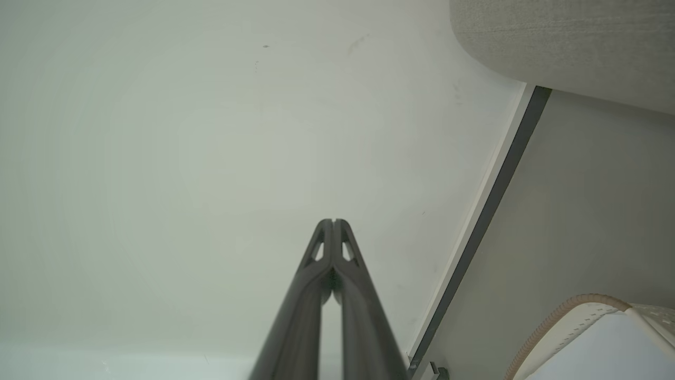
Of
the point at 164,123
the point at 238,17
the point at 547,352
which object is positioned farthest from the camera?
the point at 164,123

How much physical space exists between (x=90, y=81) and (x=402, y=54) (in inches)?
23.51

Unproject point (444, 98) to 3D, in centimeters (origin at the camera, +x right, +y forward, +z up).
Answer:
(22.4, 52.7, 22.8)

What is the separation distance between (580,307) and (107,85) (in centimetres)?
86.9

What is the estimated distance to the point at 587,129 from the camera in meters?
0.452

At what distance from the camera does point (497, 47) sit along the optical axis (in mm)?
275

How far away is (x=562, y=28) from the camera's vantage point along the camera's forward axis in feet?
0.604

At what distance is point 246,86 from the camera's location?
494 mm

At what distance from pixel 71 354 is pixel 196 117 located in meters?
1.057

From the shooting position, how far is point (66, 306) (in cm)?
75.4

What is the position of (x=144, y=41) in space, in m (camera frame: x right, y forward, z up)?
(-0.345, 0.443, 0.300)

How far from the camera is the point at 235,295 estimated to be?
0.788 m

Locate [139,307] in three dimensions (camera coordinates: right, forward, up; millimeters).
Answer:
(-618, 782, -311)

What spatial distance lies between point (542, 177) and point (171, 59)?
78.8 centimetres

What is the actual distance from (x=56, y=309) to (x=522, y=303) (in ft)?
4.347

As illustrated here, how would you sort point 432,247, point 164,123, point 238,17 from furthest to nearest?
point 432,247 > point 164,123 > point 238,17

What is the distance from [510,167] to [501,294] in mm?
320

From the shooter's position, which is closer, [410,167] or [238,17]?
[238,17]

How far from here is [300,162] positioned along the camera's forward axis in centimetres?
58.0

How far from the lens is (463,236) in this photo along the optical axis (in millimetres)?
711

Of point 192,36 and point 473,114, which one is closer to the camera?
point 192,36

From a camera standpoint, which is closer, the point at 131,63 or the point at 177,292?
the point at 131,63

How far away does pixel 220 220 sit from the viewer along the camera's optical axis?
647 mm
